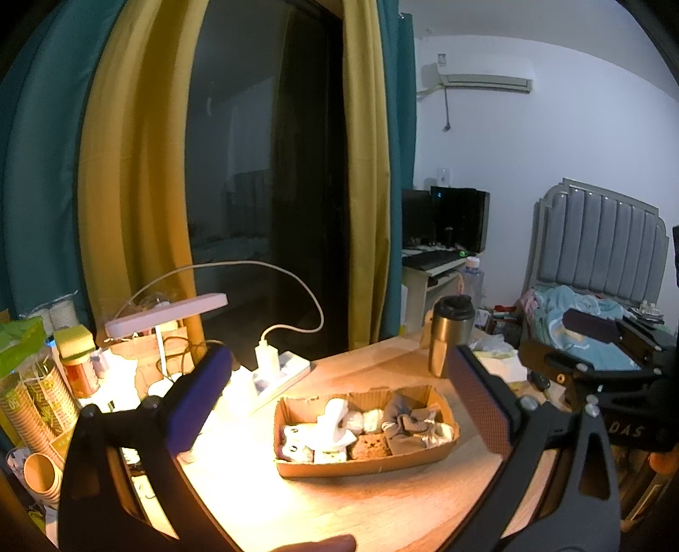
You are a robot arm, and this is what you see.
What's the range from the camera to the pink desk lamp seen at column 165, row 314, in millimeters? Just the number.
224
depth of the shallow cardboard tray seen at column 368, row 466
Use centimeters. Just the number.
27.8
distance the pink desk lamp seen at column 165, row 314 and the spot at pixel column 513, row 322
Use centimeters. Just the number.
219.0
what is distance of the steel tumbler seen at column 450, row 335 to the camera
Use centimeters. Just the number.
45.7
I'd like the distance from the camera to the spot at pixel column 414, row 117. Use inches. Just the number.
55.9
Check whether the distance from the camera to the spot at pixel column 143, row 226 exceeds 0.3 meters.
yes
